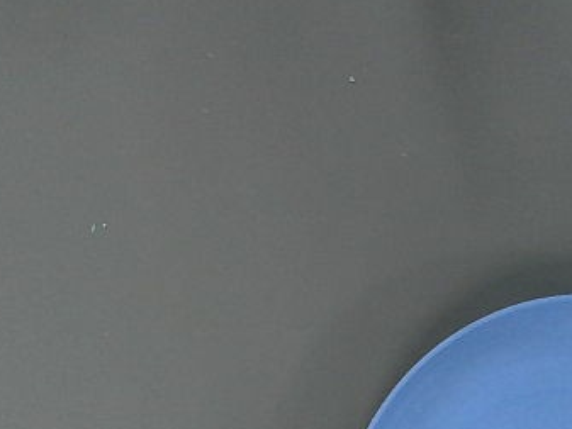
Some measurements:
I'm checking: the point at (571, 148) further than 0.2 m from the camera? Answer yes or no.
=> Yes.
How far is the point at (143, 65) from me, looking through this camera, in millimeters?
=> ~374 mm.
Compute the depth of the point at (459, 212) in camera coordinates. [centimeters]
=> ~37.7 cm.
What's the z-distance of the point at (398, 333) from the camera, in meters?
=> ~0.369 m.
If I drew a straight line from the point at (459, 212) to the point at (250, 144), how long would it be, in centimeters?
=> ~10.4 cm.
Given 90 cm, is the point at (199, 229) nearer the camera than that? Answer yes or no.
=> Yes.
